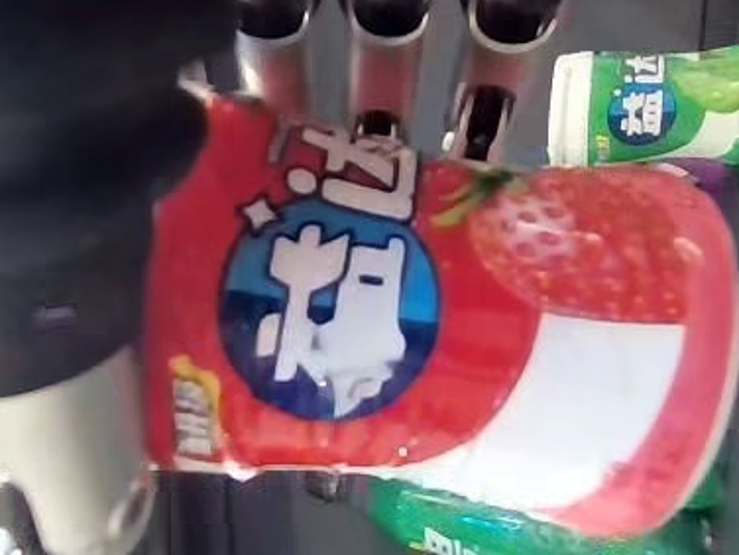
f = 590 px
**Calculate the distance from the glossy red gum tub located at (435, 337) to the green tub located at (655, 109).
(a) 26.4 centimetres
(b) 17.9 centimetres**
a

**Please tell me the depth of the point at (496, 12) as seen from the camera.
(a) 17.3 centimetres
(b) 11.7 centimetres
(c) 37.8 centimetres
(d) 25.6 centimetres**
b

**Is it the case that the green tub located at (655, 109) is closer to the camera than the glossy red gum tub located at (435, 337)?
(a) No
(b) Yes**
a

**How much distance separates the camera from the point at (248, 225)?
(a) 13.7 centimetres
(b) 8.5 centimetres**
b

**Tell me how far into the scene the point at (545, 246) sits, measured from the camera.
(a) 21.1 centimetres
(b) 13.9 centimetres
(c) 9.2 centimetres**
c

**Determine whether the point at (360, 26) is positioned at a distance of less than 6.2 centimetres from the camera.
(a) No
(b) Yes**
a

